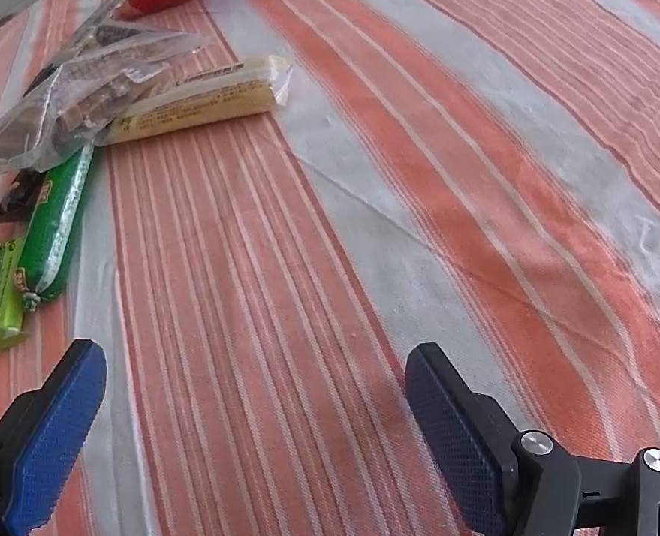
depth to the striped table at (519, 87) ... 0.17 m
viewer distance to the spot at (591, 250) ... 0.13 m
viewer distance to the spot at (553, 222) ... 0.14 m
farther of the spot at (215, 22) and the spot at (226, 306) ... The spot at (215, 22)
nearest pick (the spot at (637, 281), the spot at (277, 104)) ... The spot at (637, 281)
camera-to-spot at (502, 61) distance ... 0.18 m
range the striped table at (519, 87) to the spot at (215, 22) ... 0.19 m
